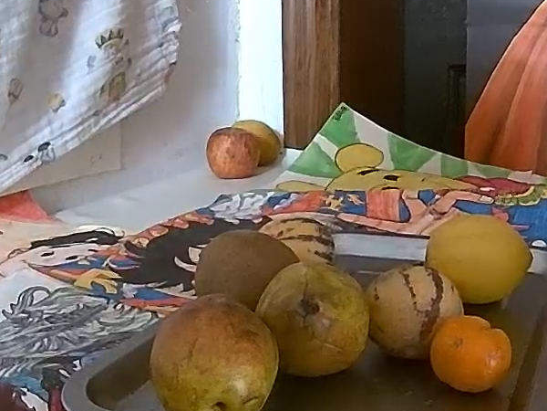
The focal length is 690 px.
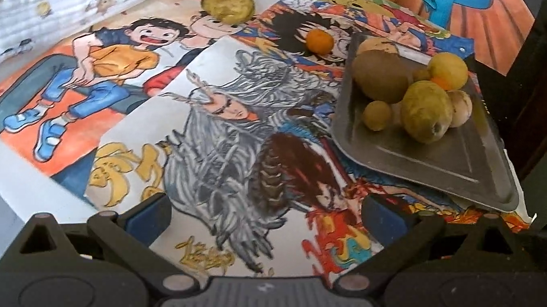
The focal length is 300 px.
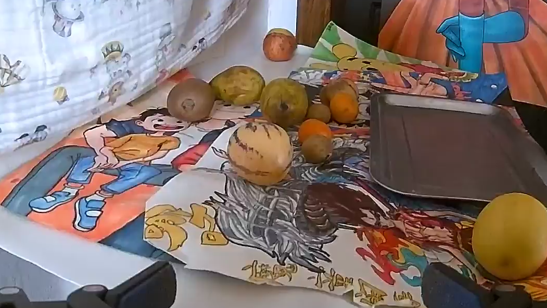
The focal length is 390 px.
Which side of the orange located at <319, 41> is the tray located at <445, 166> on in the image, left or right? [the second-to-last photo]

right

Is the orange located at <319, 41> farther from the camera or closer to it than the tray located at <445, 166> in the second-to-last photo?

farther

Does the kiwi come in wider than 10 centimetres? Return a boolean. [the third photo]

false

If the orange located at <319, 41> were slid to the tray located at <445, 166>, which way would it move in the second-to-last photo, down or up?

down

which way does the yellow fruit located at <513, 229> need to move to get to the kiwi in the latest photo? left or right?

left

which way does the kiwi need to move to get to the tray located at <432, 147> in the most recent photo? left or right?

right

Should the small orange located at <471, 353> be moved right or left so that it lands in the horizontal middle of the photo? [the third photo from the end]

left

